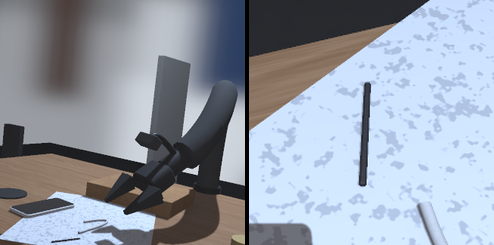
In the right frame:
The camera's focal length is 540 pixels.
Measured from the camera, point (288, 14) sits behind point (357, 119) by 125.1 cm.
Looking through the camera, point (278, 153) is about 23.3 cm away.
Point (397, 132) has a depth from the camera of 24.4 cm.
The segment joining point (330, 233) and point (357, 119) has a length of 6.1 cm.
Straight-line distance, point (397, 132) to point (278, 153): 5.3 cm.
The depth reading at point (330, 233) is 20.7 cm.
